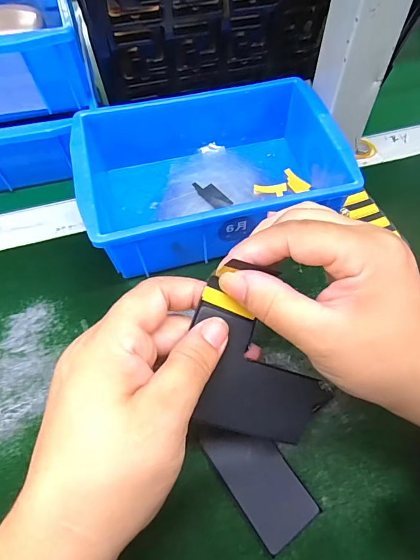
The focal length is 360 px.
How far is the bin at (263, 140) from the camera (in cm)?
30.4
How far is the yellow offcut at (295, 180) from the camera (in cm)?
33.3
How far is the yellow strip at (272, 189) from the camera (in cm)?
32.5
